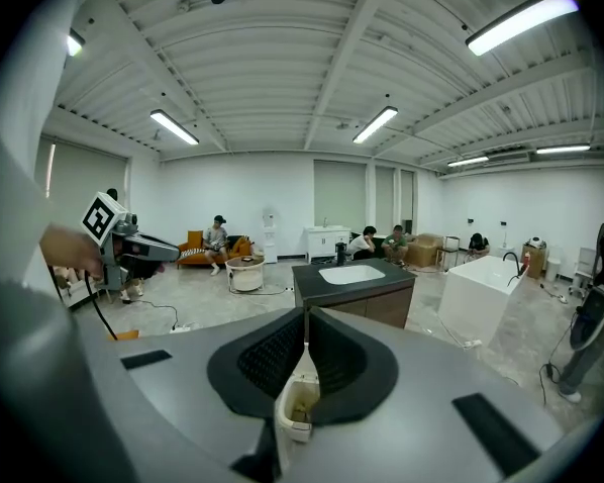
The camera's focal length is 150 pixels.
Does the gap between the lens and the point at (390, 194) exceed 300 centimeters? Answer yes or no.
yes
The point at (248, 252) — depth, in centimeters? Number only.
321.9
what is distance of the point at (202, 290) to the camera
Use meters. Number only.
2.162
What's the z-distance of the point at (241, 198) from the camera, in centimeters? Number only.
345.6
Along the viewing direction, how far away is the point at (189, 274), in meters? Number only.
2.752
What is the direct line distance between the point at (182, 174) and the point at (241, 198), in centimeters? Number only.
181.2
